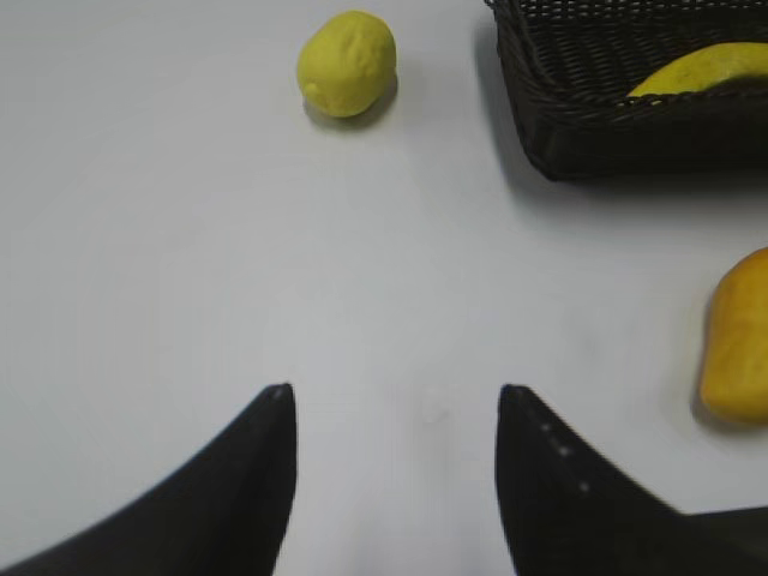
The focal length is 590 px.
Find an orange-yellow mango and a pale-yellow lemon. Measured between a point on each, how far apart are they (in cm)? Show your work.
Orange-yellow mango: pixel (737, 342), depth ≈ 31.5 cm
Pale-yellow lemon: pixel (346, 65), depth ≈ 38.4 cm
Difference across the image ≈ 27.2 cm
Depth difference = 38.4 - 31.5 = 6.9 cm
Straight-line distance = √(difference across the image² + depth difference²) = √(27.2² + 6.9²) = 28.1 cm
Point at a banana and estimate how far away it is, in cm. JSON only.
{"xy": [708, 70], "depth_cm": 39.5}
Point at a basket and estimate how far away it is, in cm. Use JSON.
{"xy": [600, 120], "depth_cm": 32.0}
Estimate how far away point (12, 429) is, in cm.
32.1
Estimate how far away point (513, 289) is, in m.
0.370
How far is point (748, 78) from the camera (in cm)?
39.8
